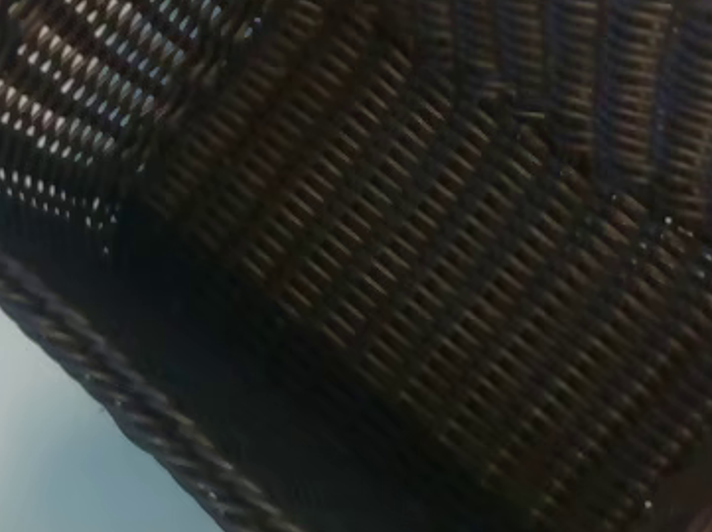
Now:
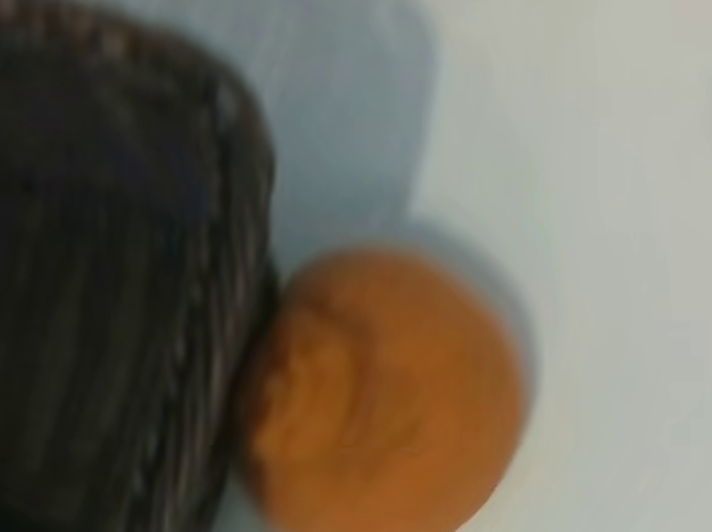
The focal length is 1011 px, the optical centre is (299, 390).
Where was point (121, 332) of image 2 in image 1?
[599, 323]
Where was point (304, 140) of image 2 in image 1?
out of view
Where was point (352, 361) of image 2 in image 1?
out of view
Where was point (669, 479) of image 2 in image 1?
out of view
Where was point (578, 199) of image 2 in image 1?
out of view
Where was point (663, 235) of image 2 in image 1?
out of view
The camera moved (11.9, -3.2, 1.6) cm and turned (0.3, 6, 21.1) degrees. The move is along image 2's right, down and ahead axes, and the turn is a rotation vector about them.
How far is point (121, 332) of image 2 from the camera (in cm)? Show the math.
In image 1: (599, 323)
Lens distortion: small
With the camera's turn undone = (599, 323) rotated by (-0.3, -6, -21.1) degrees = (447, 248)
Shift in x = 447 - 121 = 326 px
Pixels from centre = 447 - 299 = 148 px
Depth = (focal length · move right - pixels from centre · move ahead) / shift = (1011 · 11.9 - 148 · 1.6) / 326 = (12030.9 - 236.8) / 326 = 11794.1 / 326 = 36.2 cm
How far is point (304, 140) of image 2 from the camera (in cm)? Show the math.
In image 1: out of view, so can't triangulate
Depth by eye ≈ 34.3 cm
